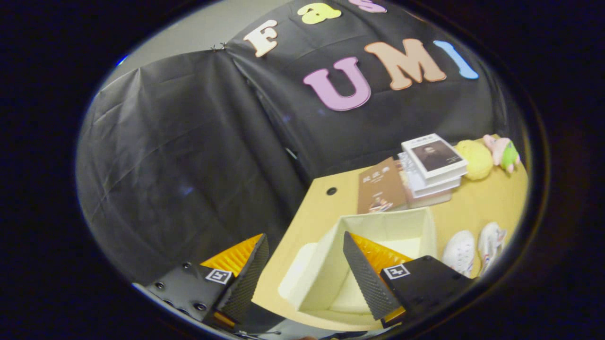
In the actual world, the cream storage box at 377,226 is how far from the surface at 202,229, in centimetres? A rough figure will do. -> 63 centimetres
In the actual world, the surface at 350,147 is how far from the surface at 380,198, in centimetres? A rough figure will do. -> 50 centimetres
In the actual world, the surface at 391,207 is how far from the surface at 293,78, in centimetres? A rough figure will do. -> 87 centimetres
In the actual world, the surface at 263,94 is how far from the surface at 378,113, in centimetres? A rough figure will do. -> 66 centimetres
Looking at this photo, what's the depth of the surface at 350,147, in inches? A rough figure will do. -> 35 inches
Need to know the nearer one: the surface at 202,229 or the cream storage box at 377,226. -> the cream storage box at 377,226
